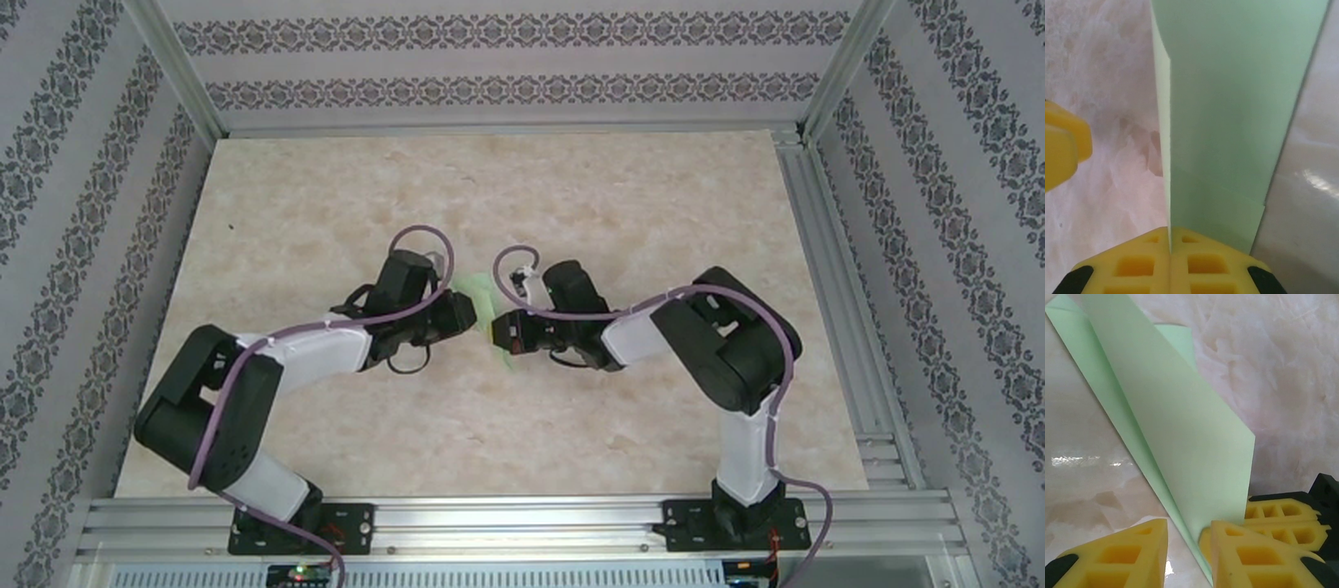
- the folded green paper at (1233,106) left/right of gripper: right
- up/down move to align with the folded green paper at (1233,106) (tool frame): up 43 mm
